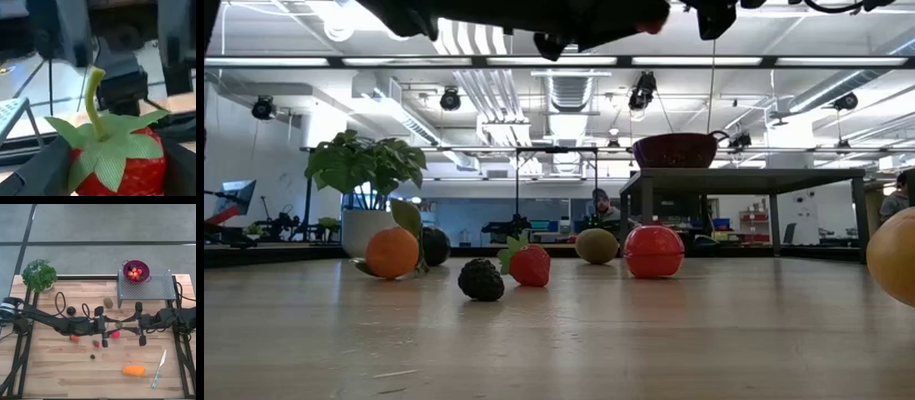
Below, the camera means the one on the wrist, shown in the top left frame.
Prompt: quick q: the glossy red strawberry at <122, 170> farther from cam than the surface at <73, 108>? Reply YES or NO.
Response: NO

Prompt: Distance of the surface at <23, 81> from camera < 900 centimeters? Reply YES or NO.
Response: YES

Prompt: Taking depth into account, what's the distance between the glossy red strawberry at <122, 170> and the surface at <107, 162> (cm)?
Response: about 0.5 centimeters

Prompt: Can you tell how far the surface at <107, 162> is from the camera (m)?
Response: about 0.089 meters

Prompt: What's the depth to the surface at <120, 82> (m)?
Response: about 0.455 meters

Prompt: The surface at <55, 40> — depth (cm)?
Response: about 15.4 centimeters

